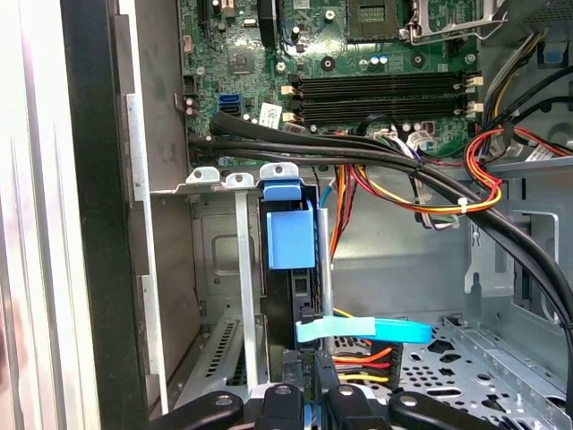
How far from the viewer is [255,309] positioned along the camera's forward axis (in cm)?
16.9

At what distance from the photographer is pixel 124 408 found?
0.149m

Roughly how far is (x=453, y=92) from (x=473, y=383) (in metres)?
0.220

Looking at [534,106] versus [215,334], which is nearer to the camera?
[215,334]

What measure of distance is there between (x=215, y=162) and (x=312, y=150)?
10.3cm

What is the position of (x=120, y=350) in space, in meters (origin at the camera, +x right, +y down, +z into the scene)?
(-0.070, 0.055, 0.147)

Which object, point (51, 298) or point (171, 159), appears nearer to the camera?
point (171, 159)

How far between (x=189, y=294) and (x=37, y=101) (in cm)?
21.8

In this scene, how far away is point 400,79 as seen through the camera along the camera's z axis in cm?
28.9

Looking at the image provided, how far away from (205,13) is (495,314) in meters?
0.341

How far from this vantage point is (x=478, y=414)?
0.633 feet

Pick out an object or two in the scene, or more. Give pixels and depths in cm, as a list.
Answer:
- disk (291, 270): 16.6 cm

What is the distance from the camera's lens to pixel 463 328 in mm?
309

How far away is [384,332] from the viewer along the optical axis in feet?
0.513

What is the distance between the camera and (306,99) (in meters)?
0.289

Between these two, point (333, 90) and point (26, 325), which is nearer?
point (333, 90)

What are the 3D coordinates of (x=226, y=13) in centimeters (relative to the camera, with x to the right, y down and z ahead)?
(-4.8, -16.5, 28.4)

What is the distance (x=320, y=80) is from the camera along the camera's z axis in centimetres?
28.9
